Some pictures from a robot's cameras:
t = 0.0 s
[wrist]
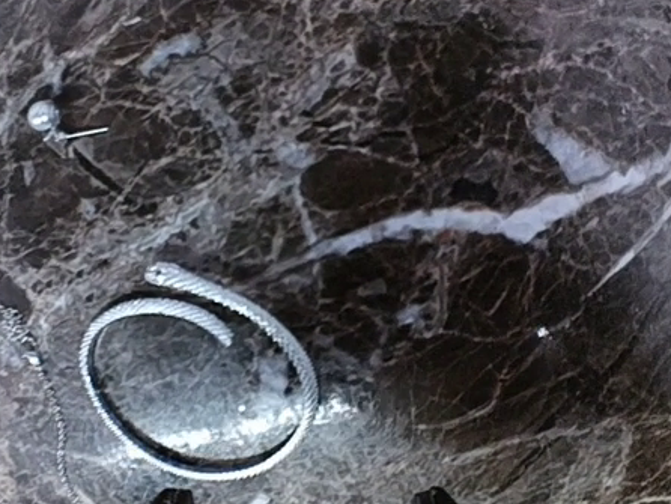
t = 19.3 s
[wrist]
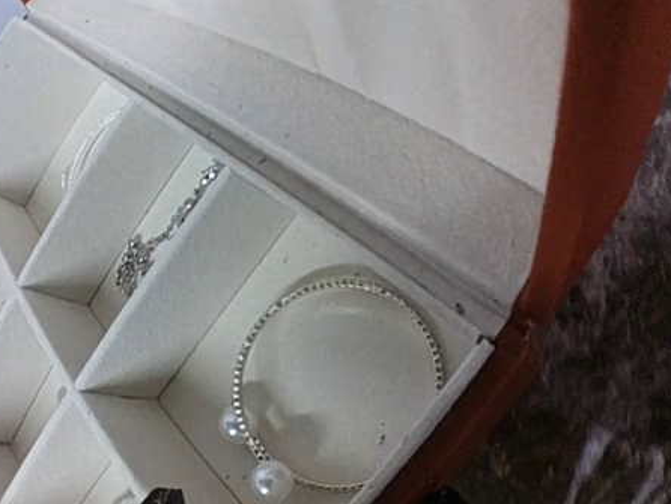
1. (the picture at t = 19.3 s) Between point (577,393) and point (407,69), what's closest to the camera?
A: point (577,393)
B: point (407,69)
B: point (407,69)
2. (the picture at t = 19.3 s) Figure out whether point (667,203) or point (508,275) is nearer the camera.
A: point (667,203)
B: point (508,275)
B: point (508,275)
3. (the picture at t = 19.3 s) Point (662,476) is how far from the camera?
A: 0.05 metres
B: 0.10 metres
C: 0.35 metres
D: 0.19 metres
B: 0.10 metres
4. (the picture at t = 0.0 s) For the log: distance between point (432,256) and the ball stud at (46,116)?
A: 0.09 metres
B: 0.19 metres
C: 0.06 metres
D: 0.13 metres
A: 0.09 metres
